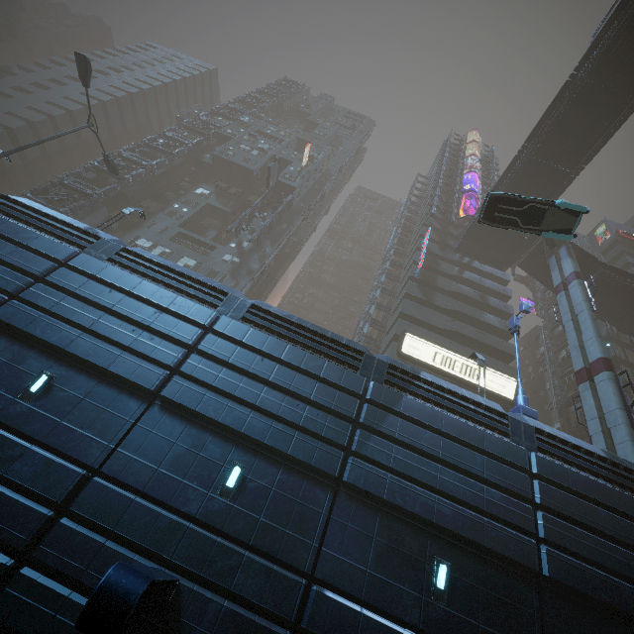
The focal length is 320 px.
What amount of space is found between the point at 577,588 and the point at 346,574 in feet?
21.2

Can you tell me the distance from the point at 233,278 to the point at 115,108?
43.9 m

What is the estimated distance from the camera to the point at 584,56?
24.5 metres

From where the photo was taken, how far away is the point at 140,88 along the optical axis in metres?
56.1

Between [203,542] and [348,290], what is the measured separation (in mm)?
65564

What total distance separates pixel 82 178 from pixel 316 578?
144ft

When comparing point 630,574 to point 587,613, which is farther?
point 630,574

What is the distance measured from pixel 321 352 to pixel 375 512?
18.2ft

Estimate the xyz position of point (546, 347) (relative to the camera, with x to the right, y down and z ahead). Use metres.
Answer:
(31.79, 4.19, 43.94)

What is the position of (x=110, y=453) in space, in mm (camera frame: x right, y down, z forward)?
(-5528, 3646, 8484)

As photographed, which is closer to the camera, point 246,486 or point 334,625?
point 334,625

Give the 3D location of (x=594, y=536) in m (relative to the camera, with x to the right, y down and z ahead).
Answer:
(8.44, 6.67, 9.63)

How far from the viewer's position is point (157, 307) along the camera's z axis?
37.7 feet

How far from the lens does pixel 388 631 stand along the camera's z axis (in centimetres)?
724

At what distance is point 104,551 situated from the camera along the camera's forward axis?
23.1 ft

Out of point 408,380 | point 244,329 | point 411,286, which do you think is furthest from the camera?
point 411,286

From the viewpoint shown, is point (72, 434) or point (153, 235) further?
point (153, 235)

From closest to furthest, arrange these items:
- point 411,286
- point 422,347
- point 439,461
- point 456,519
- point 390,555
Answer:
point 390,555 < point 456,519 < point 439,461 < point 422,347 < point 411,286

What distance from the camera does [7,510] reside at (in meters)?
7.12

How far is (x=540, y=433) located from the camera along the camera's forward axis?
12211 millimetres

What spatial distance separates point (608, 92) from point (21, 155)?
6575 centimetres

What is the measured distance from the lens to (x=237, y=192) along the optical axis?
42.4 m

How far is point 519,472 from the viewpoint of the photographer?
34.3ft
